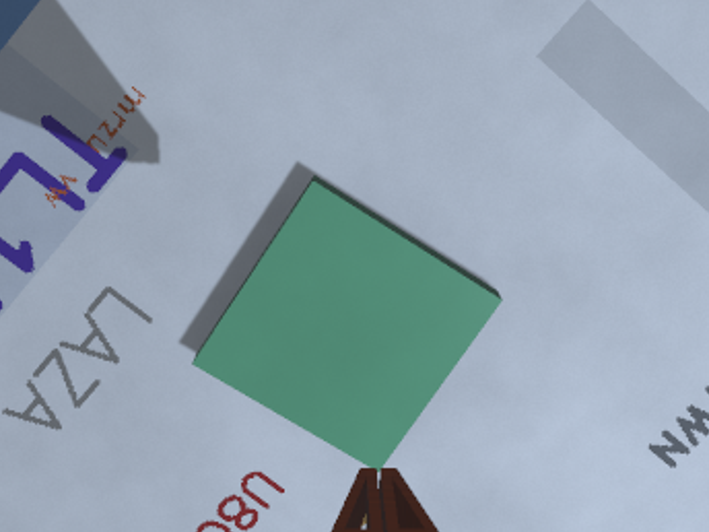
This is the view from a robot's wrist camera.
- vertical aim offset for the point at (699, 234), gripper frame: Up 2.2cm.
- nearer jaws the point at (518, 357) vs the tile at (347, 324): The tile at (347, 324).
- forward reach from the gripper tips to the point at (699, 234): 10.2cm.
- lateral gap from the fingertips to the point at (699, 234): Right 11.1cm.
